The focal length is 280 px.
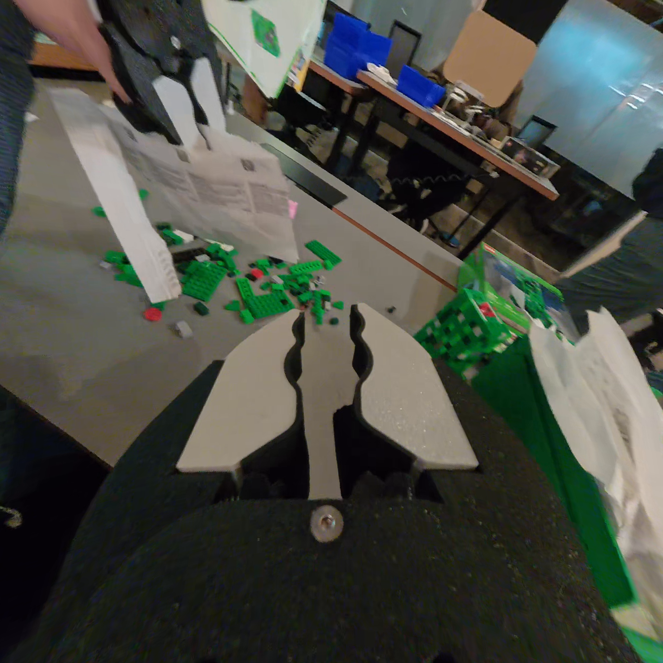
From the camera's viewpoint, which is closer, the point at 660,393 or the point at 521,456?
the point at 521,456

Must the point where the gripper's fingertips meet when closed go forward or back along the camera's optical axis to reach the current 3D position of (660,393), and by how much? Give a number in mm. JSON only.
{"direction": "forward", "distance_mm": 337}

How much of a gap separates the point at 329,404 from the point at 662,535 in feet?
0.916

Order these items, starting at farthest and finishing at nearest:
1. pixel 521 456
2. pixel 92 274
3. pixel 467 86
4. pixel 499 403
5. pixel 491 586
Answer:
pixel 467 86, pixel 499 403, pixel 92 274, pixel 521 456, pixel 491 586

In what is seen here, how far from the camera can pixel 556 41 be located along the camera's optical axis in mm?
2515

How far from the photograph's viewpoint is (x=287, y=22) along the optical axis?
47.6 cm

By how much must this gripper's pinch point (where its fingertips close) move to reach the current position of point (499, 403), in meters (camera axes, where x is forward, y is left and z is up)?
(0.216, -0.219, -0.103)

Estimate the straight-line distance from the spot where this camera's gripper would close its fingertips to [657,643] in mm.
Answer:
345

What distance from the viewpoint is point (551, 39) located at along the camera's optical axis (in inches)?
99.30

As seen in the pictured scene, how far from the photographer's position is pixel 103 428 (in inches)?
9.01

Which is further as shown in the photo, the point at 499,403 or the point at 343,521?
the point at 499,403

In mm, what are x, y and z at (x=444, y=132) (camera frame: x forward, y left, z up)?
(1433, -581, 1028)

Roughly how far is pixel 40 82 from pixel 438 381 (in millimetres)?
825

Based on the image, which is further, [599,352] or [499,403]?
[499,403]

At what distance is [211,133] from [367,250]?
0.384 metres

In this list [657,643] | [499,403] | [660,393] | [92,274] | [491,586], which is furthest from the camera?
[660,393]

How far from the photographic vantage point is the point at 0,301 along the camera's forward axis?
257 mm

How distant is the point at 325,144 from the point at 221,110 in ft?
11.301

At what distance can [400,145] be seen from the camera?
3.693m

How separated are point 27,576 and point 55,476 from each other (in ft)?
0.247

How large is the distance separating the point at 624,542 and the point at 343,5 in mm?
4565

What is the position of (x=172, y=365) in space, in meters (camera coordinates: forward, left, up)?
(0.282, 0.161, -0.034)

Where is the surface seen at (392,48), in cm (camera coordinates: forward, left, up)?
(214.8, -46.8, 218.8)

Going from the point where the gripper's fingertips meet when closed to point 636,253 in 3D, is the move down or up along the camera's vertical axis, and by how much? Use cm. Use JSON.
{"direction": "up", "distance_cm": 28.2}

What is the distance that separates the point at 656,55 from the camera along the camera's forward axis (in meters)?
2.342

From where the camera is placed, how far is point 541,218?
3547 mm

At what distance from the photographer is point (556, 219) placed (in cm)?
331.5
